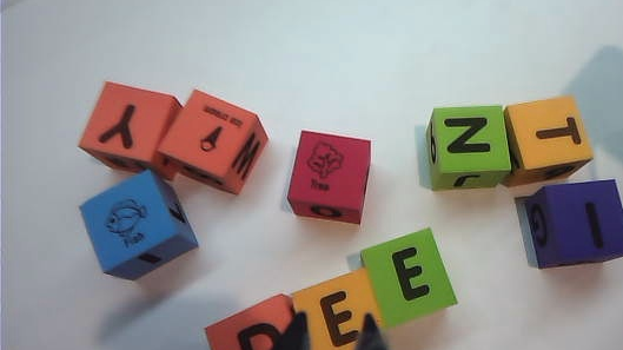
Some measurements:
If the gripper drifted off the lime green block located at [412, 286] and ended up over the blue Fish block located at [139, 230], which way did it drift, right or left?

left

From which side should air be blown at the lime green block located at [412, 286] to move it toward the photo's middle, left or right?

right

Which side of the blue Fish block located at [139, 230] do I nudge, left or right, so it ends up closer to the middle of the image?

left

